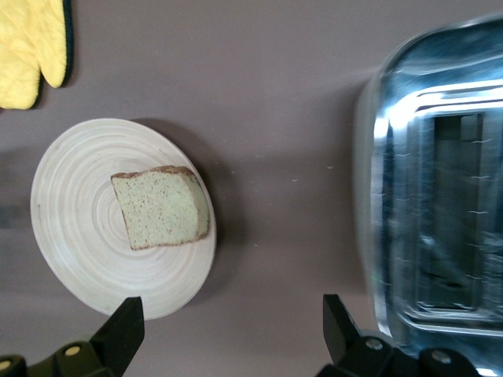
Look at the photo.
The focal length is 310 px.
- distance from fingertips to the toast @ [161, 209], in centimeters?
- 30.3 cm.
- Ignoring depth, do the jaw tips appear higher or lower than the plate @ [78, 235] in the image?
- Lower.
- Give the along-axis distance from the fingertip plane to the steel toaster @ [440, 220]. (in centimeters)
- 5.5 cm.
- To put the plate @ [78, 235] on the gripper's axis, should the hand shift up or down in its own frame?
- Down.
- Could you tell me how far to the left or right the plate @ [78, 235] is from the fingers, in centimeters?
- Left by 26.3 cm.
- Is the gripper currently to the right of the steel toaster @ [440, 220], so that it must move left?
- No.
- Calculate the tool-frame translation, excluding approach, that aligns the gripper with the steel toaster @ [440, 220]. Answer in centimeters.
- Right by 14.5 cm / up by 3.2 cm.
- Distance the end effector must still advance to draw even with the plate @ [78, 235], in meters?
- 0.314 m.
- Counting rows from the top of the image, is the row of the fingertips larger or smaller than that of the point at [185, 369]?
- Smaller.
